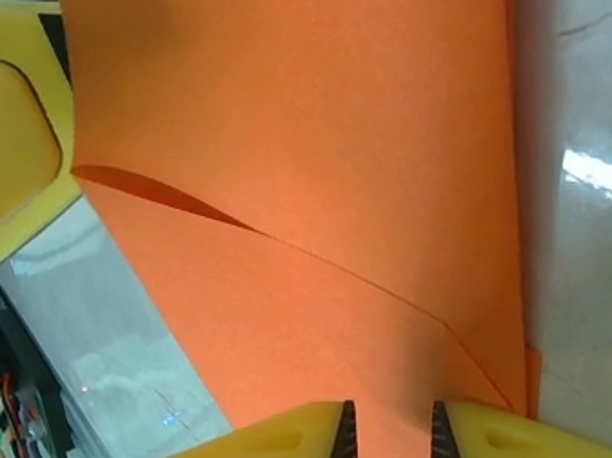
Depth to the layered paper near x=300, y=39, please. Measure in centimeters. around 8.4 cm
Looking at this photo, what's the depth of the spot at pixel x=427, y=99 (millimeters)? around 72 mm
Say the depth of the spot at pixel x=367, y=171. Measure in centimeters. around 8.4 cm
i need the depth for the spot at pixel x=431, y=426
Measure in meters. around 0.095 m
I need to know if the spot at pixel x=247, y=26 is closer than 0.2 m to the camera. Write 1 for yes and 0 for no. 1
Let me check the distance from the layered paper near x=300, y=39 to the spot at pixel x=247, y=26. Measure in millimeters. around 10 mm
